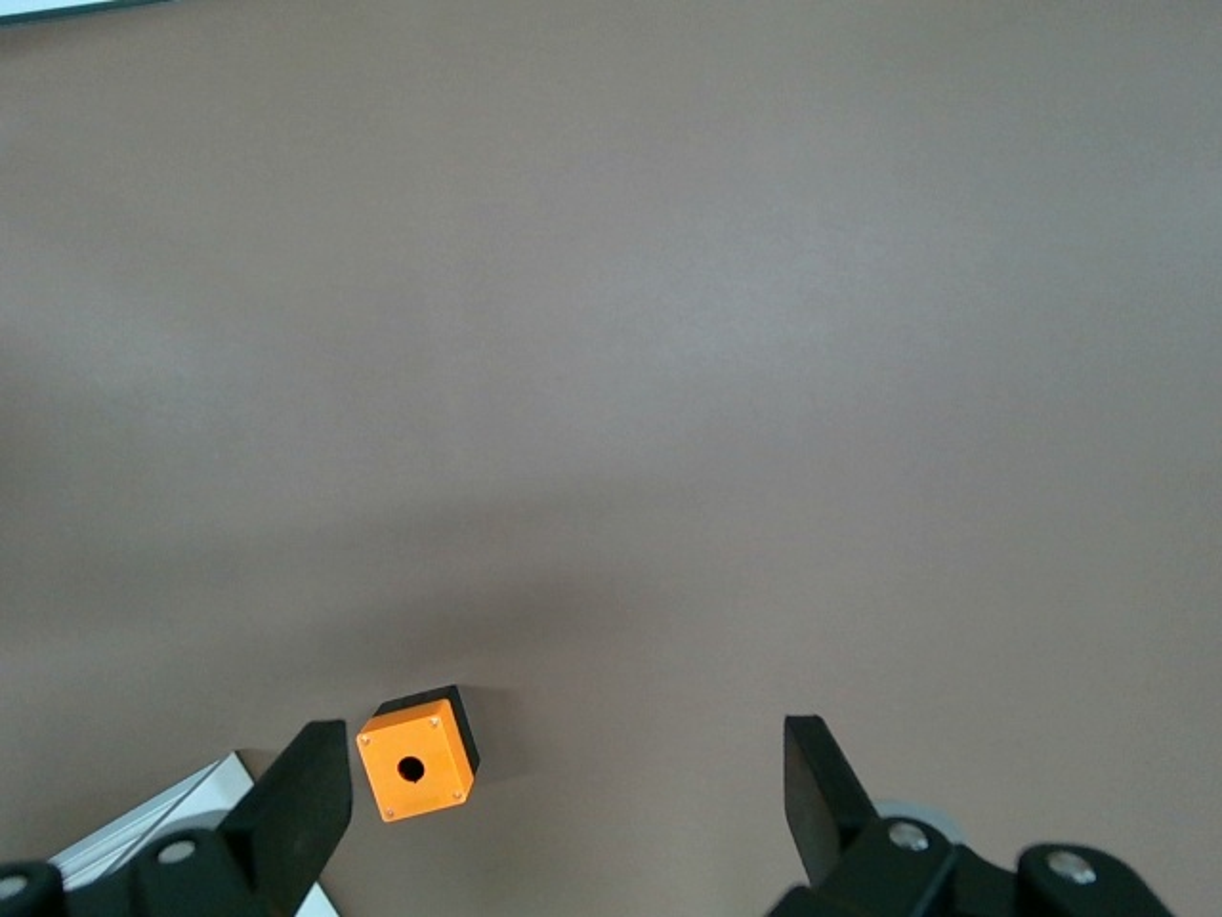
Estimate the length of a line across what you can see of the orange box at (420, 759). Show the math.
Actual size ≈ 9.4 cm
Endpoints: (402, 699), (435, 809)
Size in pixels = √((435 - 402)² + (809 - 699)²) = 115 px
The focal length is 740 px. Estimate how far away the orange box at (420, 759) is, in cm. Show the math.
Depth = focal length · actual size / size in pixels = 740 · 9.4 / 115 = 60.5 cm
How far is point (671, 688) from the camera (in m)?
0.649
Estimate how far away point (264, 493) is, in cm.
63.7
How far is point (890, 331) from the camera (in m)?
0.612
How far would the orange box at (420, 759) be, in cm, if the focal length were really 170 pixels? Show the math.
Depth = focal length · actual size / size in pixels = 170 · 9.4 / 115 = 13.9 cm
